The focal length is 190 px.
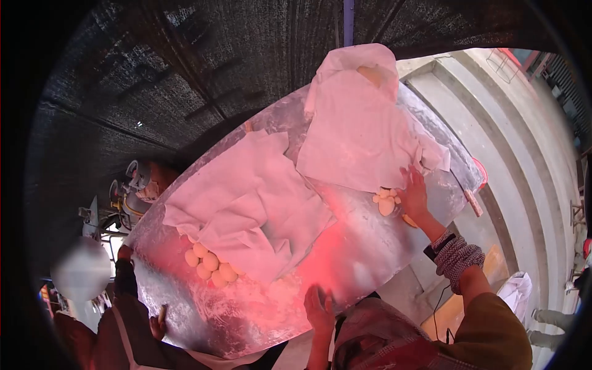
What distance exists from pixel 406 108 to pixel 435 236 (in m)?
0.522

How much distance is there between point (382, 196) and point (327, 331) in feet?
1.427

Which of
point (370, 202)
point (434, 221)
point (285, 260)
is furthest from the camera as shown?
point (370, 202)

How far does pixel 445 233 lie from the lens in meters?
0.364

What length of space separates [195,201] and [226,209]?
0.532 ft

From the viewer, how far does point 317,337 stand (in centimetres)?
39.9

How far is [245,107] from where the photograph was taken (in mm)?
1109

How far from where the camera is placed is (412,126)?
24.56 inches

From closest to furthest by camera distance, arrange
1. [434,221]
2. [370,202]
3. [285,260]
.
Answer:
[434,221], [285,260], [370,202]

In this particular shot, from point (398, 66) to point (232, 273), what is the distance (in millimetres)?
1802

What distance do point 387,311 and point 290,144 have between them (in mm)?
710

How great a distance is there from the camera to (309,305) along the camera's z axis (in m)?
0.467

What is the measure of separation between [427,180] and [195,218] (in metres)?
0.862

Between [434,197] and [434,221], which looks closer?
[434,221]

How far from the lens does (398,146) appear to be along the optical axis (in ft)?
1.752

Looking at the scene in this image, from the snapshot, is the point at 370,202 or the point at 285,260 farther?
the point at 370,202

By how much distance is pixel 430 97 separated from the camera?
1141 mm

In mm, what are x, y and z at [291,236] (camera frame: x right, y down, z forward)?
(-65, 122, 568)

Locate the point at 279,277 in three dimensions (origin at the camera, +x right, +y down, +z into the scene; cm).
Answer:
(-10.8, 26.0, 55.7)

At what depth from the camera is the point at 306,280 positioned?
59.7 centimetres

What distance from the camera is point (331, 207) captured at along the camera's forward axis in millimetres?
615

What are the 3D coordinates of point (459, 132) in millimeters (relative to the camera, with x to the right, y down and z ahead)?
(1105, -481, 1049)

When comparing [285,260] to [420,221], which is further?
[285,260]
